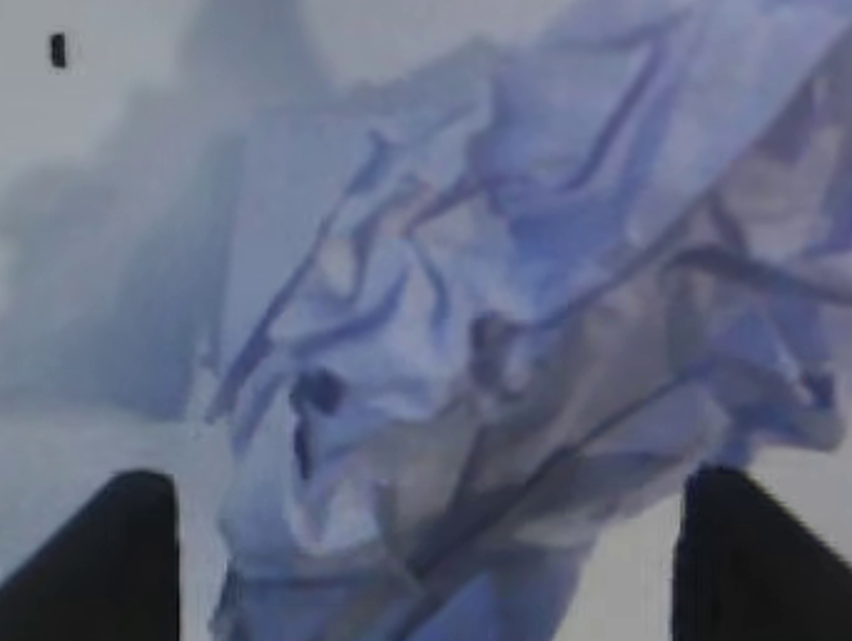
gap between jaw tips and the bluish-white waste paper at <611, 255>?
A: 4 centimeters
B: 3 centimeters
A: 4 centimeters
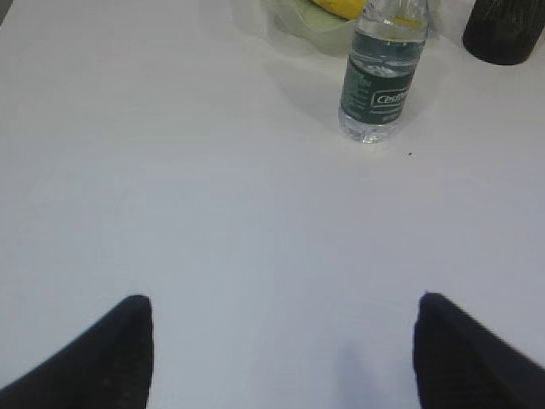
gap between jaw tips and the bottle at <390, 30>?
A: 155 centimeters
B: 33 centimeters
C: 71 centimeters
B: 33 centimeters
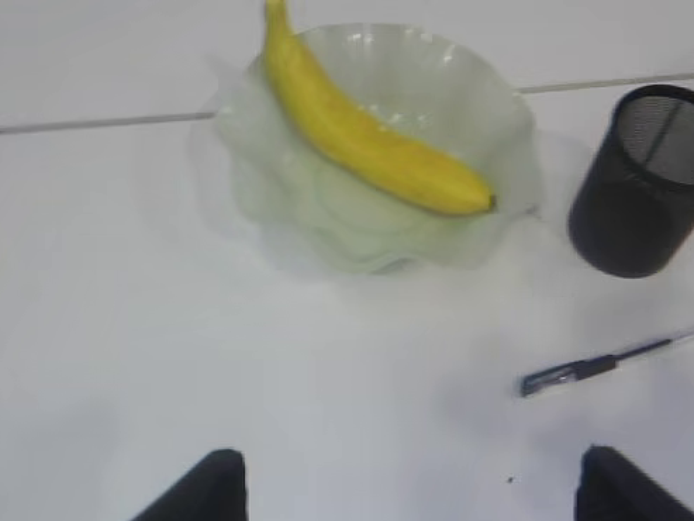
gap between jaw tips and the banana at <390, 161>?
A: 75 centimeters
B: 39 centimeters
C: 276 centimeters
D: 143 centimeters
B: 39 centimeters
